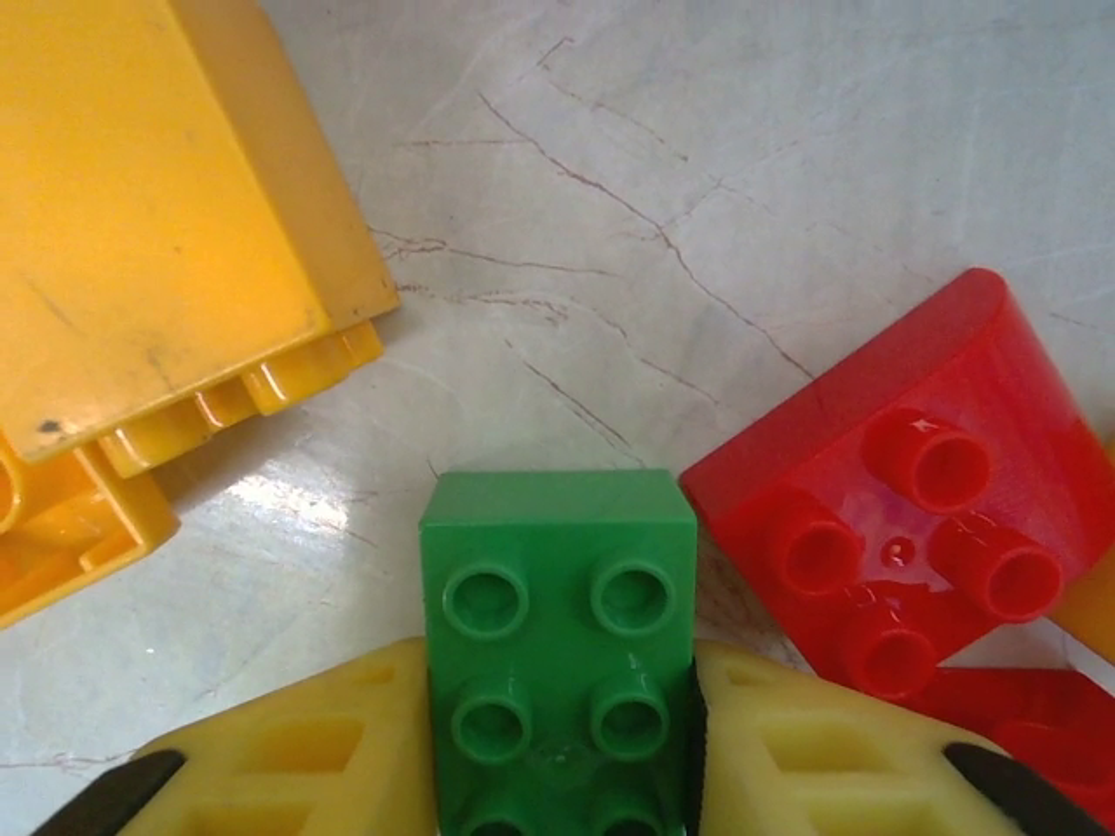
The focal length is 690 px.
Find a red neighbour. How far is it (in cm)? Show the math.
Pixel: (889, 523)
Edge pixels: (768, 611), (1070, 397)
Span in pixels = sqrt((1070 - 768)^2 + (611 - 397)^2) = 370 px
Actual span: about 4.2 cm
Distance from the camera = focal length * actual span / span in pixels = 690 * 4.2 / 370 = 7.8 cm
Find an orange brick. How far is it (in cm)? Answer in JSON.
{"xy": [157, 227], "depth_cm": 5.7}
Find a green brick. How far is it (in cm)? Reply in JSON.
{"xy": [558, 645], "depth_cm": 8.0}
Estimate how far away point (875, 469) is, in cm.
7.6
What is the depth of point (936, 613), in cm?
8.0
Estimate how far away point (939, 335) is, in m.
0.080
